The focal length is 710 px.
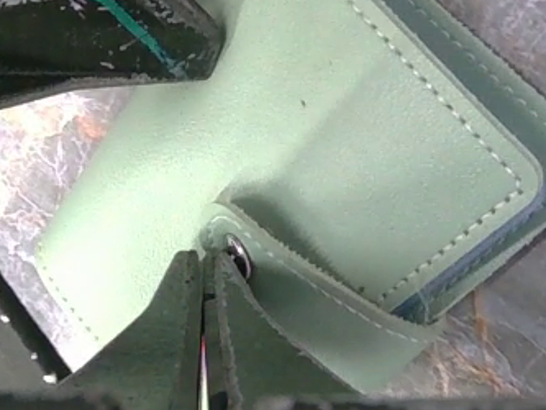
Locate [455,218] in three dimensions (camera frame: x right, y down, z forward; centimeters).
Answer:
(3.0, 0.2, 12.2)

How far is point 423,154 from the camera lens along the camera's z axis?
12.2 cm

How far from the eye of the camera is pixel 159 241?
0.508 ft

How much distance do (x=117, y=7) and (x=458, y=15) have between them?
0.062 meters

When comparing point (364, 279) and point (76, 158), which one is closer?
point (364, 279)

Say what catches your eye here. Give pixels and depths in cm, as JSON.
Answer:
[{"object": "card holder", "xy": [376, 117], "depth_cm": 12.5}]

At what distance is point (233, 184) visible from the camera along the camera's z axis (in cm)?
14.3

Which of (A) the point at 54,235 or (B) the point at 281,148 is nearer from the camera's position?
(B) the point at 281,148

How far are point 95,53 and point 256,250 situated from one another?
1.88 inches

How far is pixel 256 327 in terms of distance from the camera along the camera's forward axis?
102mm

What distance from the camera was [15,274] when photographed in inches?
8.23

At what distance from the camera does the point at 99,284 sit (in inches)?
6.40

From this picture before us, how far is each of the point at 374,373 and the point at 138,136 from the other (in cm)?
7.0

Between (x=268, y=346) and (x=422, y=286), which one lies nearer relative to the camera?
(x=268, y=346)

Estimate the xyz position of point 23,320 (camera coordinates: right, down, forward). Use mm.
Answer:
(-76, 35, 211)

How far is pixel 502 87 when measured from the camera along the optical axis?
0.127m

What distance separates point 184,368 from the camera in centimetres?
8.6
